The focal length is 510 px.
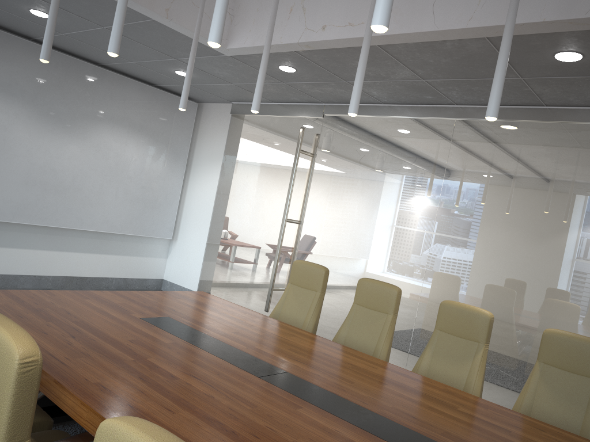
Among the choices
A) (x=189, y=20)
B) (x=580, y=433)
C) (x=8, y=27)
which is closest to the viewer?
(x=580, y=433)

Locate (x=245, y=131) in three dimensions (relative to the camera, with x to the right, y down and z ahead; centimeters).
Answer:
(-81, -148, 843)

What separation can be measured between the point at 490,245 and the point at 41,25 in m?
5.91

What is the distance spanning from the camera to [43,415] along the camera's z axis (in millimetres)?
2922

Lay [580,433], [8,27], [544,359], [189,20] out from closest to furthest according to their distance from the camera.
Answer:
[580,433], [544,359], [189,20], [8,27]

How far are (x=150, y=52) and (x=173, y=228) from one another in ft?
11.6

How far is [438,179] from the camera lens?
6197mm

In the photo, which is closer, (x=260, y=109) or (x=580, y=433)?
(x=580, y=433)

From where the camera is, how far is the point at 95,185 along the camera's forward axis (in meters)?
7.89

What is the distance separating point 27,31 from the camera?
662 cm

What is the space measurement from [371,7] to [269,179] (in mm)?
4506

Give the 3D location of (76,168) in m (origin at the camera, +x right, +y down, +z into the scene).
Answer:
(-3.26, -0.78, 7.63)

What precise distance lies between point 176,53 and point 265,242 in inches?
119

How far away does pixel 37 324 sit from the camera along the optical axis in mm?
3087

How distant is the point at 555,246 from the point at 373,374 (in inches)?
117

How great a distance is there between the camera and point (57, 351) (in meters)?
2.69

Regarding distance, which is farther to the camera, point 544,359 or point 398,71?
point 398,71

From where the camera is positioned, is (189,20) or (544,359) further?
(189,20)

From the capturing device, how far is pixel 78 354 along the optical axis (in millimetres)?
2718

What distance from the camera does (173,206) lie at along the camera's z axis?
9.07 metres

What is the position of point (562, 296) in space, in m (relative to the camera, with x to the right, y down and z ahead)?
(2.73, 0.77, 5.21)

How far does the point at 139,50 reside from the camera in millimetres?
6465

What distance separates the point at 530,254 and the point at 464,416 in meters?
3.04
